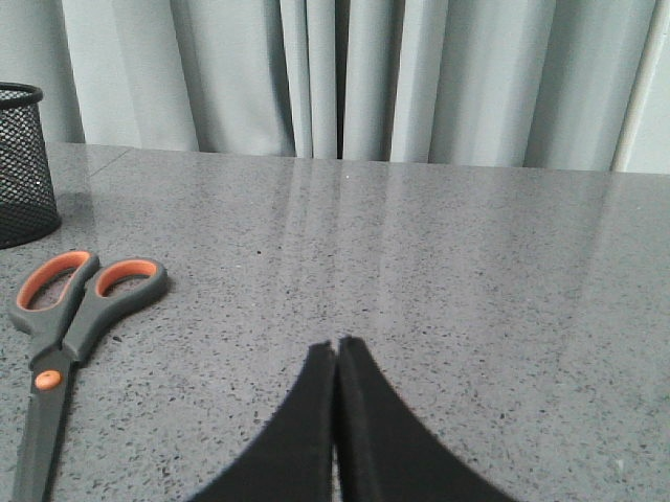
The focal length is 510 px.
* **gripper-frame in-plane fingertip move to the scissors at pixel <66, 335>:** 5.2 inches to the left, 2.4 inches down
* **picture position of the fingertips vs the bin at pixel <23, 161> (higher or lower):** Lower
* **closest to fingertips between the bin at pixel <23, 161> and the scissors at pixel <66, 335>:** The scissors
